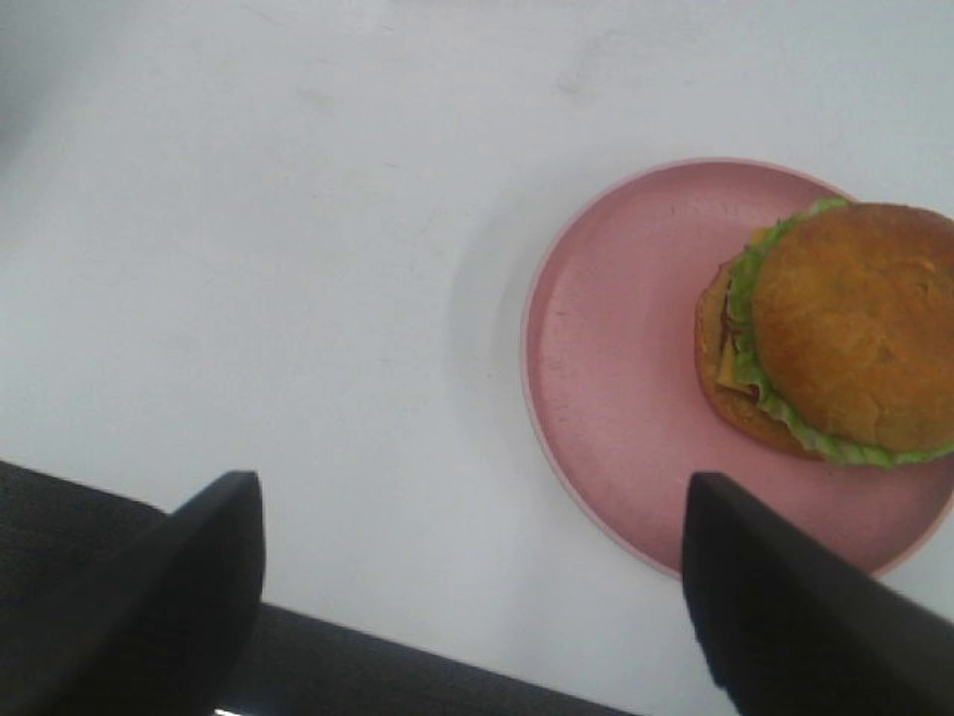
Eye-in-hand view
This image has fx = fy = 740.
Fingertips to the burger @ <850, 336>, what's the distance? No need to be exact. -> Approximately 0.20 m.
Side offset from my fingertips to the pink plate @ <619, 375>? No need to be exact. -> Close to 0.07 m to the right.
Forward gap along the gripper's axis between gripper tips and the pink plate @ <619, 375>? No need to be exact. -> About 0.22 m along the axis.
